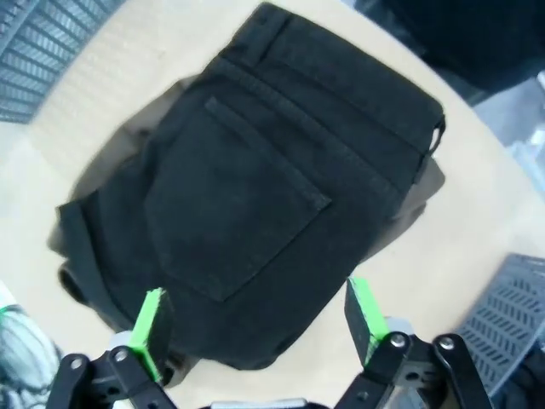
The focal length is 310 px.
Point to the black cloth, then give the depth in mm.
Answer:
(272,197), 220 mm

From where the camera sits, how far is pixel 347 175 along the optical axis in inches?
8.33

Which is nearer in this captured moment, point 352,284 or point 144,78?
point 352,284

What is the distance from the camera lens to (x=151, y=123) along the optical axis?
0.299m

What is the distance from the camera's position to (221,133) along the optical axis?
0.229 metres

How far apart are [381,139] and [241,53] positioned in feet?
0.410

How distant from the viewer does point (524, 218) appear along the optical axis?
325 millimetres

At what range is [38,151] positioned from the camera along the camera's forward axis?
1.064 ft

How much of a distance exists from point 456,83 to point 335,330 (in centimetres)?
45.8

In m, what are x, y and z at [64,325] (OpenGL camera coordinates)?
(-0.285, -0.155, -0.339)

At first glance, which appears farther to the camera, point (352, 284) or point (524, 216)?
point (524, 216)

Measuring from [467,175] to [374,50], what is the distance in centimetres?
18.6

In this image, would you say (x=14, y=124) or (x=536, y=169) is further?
(x=536, y=169)

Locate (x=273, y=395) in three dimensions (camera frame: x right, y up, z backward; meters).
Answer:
(0.003, -0.230, -0.342)

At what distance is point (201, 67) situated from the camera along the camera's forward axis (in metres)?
0.317

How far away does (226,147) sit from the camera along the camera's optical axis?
22.7 centimetres

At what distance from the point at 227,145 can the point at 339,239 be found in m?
0.107

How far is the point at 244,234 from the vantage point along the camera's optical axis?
223mm
